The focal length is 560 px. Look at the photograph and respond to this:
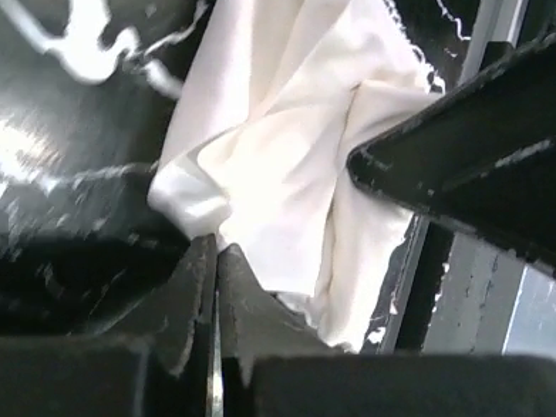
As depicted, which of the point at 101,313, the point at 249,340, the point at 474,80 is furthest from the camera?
the point at 474,80

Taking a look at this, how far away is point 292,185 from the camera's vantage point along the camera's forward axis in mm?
169

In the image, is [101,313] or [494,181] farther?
[494,181]

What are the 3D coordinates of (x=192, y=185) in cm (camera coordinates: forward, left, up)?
(14.0, 2.2, 0.6)

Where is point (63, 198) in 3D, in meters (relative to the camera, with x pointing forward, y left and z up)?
(0.117, 0.047, 0.002)

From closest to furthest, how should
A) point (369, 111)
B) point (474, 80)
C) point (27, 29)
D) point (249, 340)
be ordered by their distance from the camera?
point (249, 340), point (27, 29), point (474, 80), point (369, 111)

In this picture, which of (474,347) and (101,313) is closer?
(101,313)

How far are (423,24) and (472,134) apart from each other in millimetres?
88

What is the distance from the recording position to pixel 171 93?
0.14m

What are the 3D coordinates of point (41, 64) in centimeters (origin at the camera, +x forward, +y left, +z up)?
(10.7, 4.8, 2.9)

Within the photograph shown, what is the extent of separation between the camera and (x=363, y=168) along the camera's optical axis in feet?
0.59

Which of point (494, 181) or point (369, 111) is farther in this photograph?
point (369, 111)

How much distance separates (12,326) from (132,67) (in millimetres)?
63

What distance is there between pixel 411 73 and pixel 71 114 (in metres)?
0.13

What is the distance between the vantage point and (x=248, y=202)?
15.7cm

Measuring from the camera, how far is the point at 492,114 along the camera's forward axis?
15.4 centimetres

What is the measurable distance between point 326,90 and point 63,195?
9.1 cm

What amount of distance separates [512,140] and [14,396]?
146 mm

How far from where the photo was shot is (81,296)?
0.13 meters

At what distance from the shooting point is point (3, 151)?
0.344 feet

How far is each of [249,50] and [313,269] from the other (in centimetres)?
6.8

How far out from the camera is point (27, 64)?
10.5 centimetres

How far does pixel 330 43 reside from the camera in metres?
0.17
